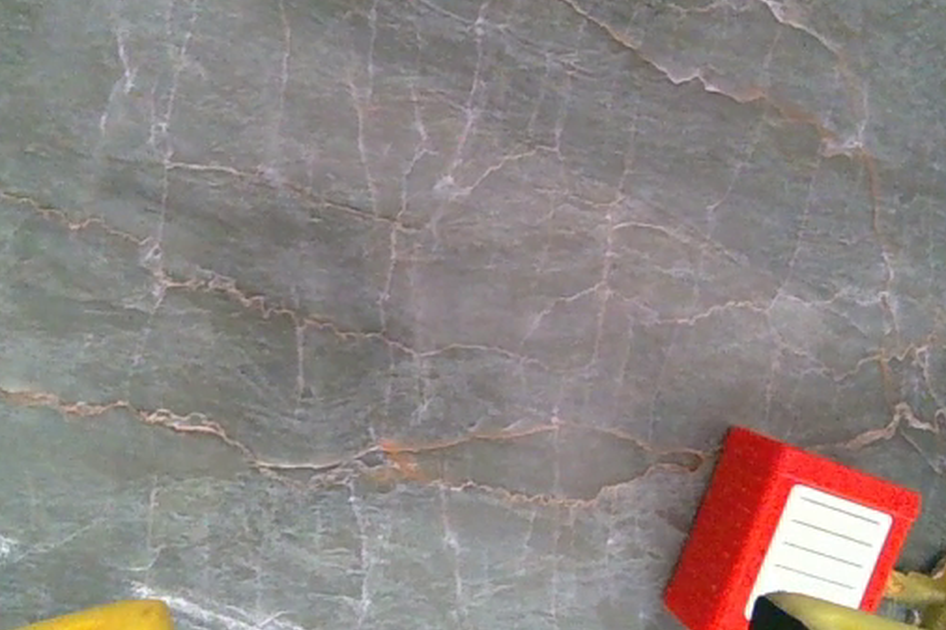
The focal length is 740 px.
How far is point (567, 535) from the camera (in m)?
0.16
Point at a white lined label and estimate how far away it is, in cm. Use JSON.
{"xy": [825, 546], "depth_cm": 15.3}
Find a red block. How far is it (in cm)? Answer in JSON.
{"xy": [788, 520], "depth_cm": 15.0}
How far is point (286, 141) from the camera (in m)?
0.14
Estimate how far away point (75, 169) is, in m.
0.13
